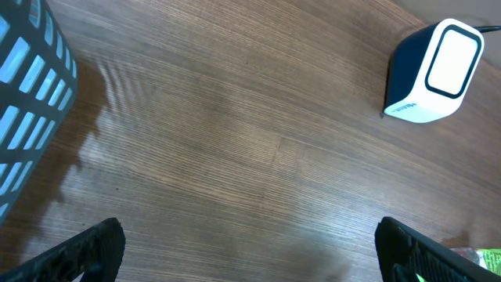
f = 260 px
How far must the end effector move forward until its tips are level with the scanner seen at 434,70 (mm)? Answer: Still 267 millimeters.
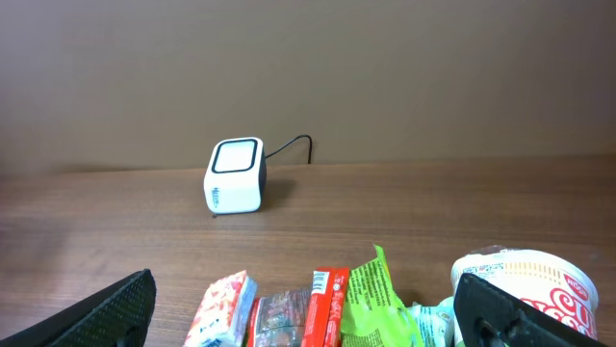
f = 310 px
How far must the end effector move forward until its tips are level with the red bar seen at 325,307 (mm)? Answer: Still 121 millimeters.
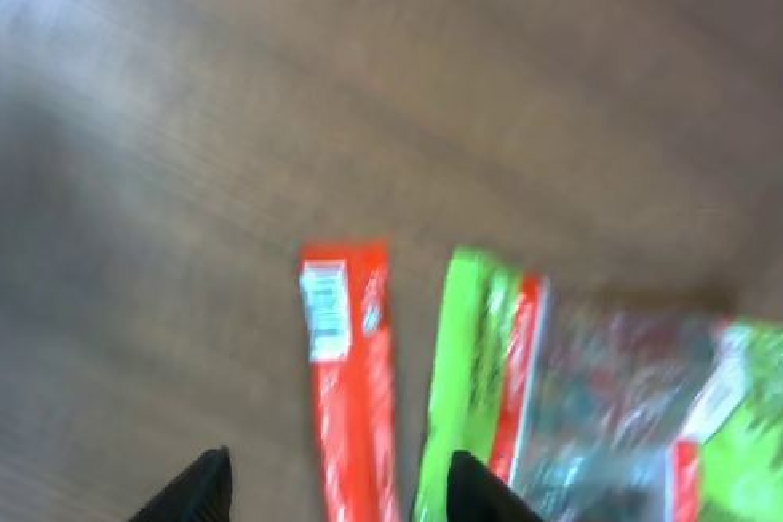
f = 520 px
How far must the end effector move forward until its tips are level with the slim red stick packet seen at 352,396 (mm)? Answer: Still 95 millimeters.
